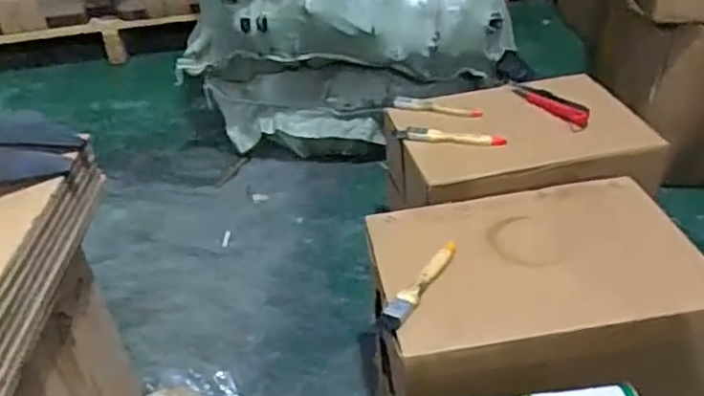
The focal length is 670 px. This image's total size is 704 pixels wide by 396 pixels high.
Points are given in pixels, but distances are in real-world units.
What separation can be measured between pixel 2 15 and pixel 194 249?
41.56 inches

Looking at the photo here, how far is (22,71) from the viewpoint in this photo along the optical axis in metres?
1.85

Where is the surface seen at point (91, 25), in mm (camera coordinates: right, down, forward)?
(-725, -480, 1850)

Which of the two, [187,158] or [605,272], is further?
[187,158]

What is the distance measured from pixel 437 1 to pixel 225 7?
0.39 m

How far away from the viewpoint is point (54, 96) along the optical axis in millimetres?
1740

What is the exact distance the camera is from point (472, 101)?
1.05 m

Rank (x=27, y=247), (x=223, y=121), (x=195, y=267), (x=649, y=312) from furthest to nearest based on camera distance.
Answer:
1. (x=223, y=121)
2. (x=195, y=267)
3. (x=649, y=312)
4. (x=27, y=247)

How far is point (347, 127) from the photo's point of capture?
1.33m

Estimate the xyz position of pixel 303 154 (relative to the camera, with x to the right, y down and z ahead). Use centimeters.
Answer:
(-10.3, -9.3, 142.2)

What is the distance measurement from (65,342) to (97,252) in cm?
47.7

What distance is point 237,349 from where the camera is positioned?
38.77 inches

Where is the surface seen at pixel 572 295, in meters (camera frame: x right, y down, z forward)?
(0.238, 0.105, 0.717)

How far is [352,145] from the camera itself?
1.39 meters

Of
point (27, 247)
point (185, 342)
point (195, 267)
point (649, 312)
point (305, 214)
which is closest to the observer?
point (27, 247)

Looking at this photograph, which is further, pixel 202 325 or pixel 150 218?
pixel 150 218

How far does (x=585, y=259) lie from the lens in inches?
28.90

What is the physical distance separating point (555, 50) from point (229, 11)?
85.7 centimetres

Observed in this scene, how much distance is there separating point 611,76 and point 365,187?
51.9 cm

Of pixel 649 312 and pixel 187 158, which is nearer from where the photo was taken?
pixel 649 312

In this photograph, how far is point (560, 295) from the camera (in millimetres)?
722

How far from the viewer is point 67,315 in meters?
0.69

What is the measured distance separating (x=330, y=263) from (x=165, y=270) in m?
0.28
